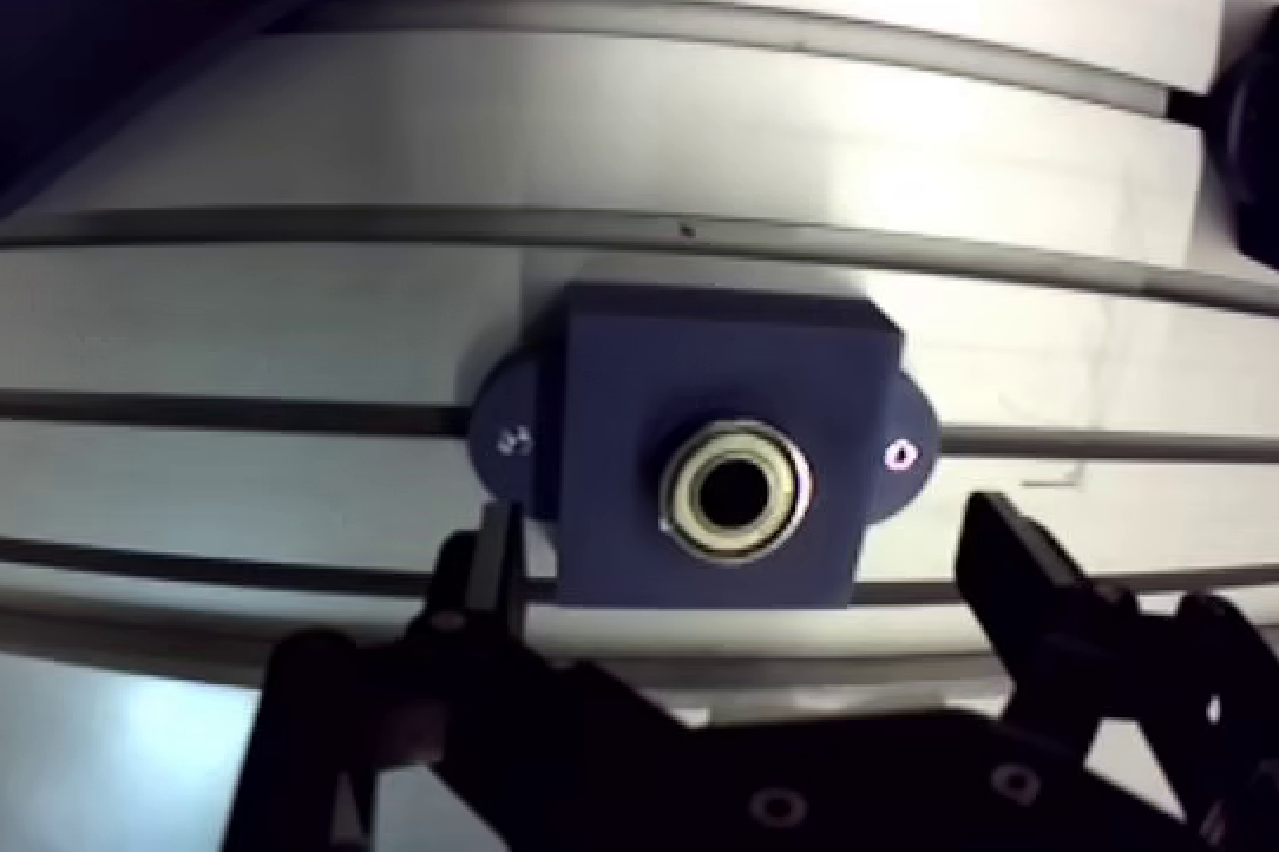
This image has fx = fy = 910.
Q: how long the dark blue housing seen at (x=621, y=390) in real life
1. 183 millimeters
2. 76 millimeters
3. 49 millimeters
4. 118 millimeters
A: 4.
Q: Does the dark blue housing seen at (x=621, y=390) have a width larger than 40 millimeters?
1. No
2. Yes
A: 2.
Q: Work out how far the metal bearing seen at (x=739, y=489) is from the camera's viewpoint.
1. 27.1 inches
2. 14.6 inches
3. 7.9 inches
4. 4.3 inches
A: 3.
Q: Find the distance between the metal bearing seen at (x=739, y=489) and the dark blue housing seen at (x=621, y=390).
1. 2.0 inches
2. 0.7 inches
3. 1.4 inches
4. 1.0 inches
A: 3.
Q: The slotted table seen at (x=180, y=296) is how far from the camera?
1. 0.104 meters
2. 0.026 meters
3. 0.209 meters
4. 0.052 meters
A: 3.
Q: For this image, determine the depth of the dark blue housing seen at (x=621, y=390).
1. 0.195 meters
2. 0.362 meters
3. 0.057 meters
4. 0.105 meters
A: 1.
